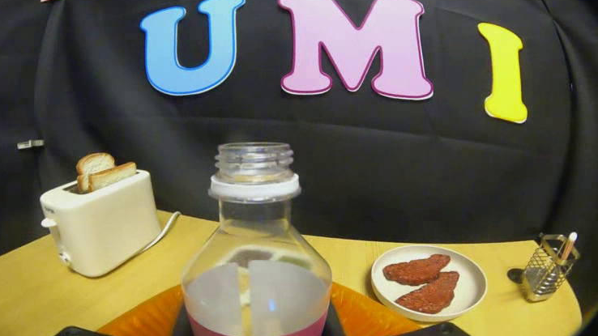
the orange mat at (146, 320) to the cream toaster at (100, 223) straight line: 34.0 centimetres
distance the spot at (203, 238) to the spot at (101, 257): 21.7 centimetres
larger camera distance the orange mat at (146, 320) or the cream toaster at (100, 223): The cream toaster
the spot at (467, 96) vs the spot at (119, 102) closest: The spot at (467, 96)
the spot at (83, 63) z distance from camera: 61.0 centimetres
depth order the spot at (101, 257) vs the spot at (203, 238) - farther: The spot at (203, 238)
shallower of the spot at (320, 198) and the spot at (262, 295): The spot at (262, 295)
